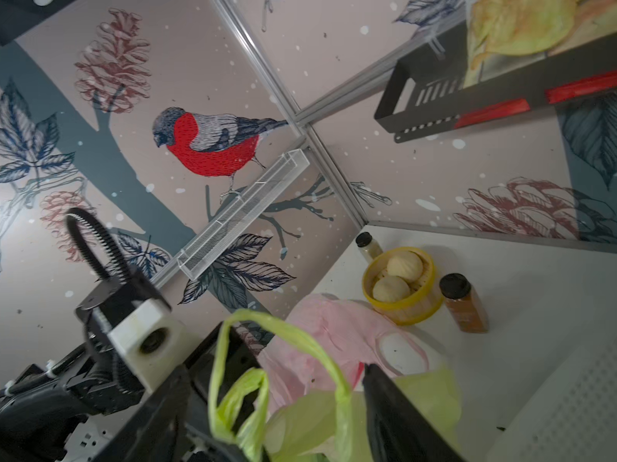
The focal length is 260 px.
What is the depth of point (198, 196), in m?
0.75
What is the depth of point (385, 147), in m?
0.69
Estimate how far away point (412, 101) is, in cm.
44.4
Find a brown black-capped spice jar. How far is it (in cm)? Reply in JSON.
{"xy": [462, 306], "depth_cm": 43.4}
